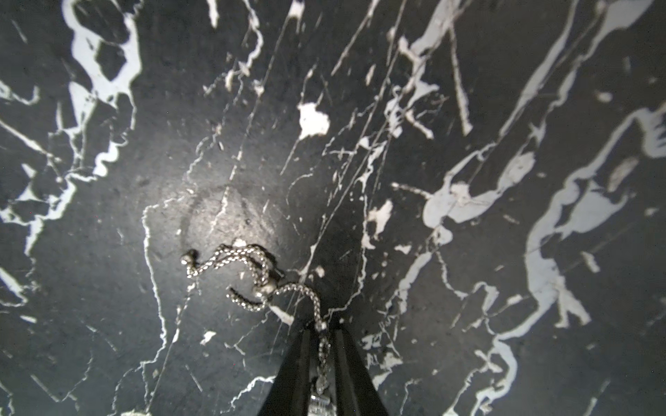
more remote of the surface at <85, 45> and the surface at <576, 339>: The surface at <576, 339>
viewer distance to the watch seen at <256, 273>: 9.2cm
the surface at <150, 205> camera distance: 8.7cm
